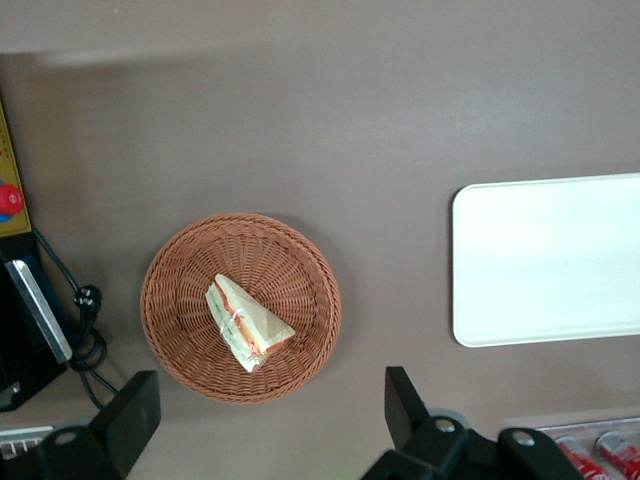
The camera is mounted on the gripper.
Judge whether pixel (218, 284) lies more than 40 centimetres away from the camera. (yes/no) yes
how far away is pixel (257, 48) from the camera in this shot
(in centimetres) 55.6 centimetres
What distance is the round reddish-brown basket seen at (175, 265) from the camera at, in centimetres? 58.5 centimetres
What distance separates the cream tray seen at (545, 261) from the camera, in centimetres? 62.1 centimetres
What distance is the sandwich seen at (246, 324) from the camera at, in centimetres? 53.0 centimetres
